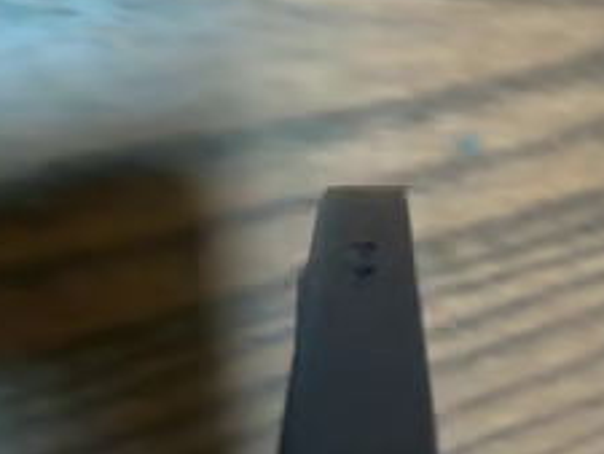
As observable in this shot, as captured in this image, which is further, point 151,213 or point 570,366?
point 570,366

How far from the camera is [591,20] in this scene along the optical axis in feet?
0.43

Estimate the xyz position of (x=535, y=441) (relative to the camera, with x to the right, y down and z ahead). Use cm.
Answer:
(4.2, 3.9, 15.2)

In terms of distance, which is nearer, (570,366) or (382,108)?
(382,108)

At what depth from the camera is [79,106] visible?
0.328 feet

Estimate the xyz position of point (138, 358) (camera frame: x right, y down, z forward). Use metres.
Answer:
(-0.020, 0.017, 0.112)

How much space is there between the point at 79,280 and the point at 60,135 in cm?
1.7

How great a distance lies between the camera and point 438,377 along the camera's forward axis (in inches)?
5.39

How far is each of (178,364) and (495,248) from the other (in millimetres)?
53

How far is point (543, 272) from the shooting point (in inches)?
5.57

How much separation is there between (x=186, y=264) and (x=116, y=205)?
12 mm

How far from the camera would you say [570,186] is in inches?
5.47

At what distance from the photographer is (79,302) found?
10.6 centimetres

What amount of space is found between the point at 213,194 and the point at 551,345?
7.0 centimetres

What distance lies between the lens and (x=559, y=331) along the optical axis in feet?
0.48

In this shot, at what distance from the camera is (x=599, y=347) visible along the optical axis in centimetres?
15.3

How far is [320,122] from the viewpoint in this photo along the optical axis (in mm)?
115

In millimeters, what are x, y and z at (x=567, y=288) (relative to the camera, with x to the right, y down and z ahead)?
(45, 11, 145)

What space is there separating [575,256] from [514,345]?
0.02 m
